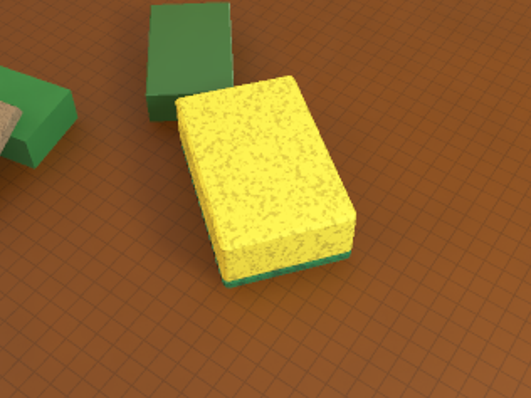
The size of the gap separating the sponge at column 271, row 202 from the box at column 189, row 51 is 0.008 meters.
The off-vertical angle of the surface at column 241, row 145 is 90°.
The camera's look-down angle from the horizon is 52°.
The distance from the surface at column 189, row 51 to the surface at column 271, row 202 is 0.146 meters.
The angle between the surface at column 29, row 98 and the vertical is 90°.
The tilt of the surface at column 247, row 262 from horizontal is 90°.
